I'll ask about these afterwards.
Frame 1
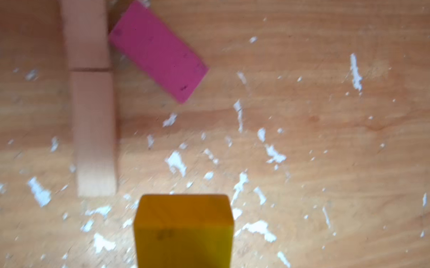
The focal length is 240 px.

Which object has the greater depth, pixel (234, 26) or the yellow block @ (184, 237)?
Pixel (234, 26).
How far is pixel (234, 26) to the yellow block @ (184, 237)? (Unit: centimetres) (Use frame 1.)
15.0 centimetres.
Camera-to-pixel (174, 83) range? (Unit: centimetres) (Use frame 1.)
15.6 centimetres.
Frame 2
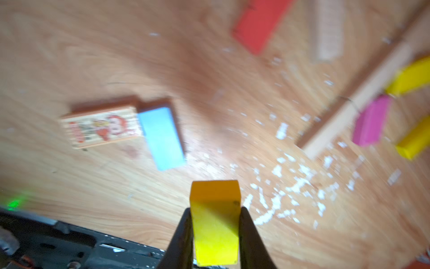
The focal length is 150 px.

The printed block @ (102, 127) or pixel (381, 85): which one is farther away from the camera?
Pixel (381, 85).
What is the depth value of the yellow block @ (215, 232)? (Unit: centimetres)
9.0 centimetres.
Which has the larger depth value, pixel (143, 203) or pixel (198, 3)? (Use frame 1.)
Pixel (198, 3).
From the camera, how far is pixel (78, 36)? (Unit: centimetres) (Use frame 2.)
12.0 centimetres.
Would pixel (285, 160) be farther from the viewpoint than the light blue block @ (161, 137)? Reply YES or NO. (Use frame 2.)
YES.
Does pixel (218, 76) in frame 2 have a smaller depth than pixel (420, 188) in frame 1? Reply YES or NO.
YES.
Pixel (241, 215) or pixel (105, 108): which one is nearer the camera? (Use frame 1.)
Pixel (105, 108).
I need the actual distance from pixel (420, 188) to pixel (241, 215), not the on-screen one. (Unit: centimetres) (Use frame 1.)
17.7 centimetres.
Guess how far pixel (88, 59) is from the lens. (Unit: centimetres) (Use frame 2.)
12.6 centimetres.
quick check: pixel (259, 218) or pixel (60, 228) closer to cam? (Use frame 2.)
Pixel (60, 228).
